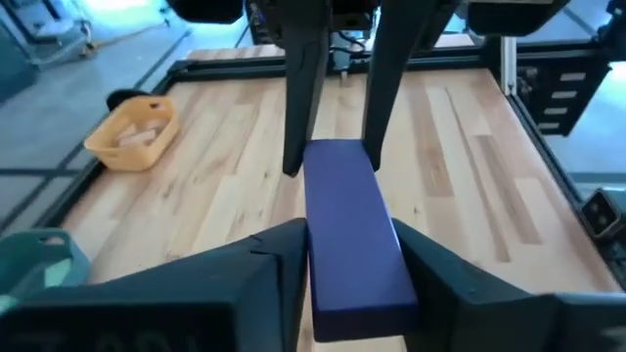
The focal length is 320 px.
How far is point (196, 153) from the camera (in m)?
0.570
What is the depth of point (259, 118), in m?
0.630
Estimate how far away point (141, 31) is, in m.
3.522
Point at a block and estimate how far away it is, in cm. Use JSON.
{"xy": [364, 298], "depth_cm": 7.2}
